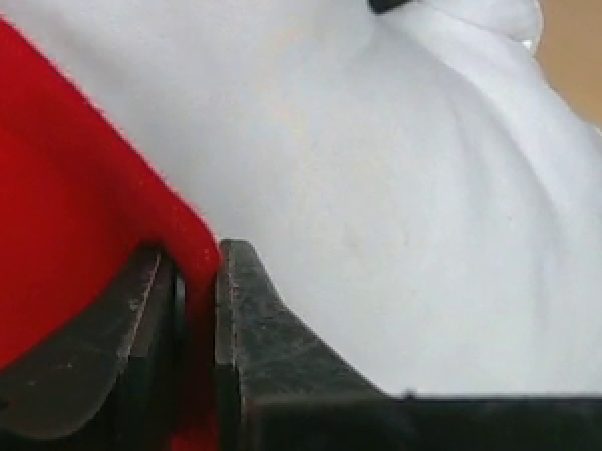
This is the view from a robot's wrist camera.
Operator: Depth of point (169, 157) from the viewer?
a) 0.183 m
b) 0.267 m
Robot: a
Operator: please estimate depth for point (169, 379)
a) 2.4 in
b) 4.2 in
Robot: b
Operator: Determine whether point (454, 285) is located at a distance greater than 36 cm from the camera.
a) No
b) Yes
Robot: a
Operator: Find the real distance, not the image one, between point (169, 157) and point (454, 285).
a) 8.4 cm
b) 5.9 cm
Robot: a
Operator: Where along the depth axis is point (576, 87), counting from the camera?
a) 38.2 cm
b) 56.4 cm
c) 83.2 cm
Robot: a
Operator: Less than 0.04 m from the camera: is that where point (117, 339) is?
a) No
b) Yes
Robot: a
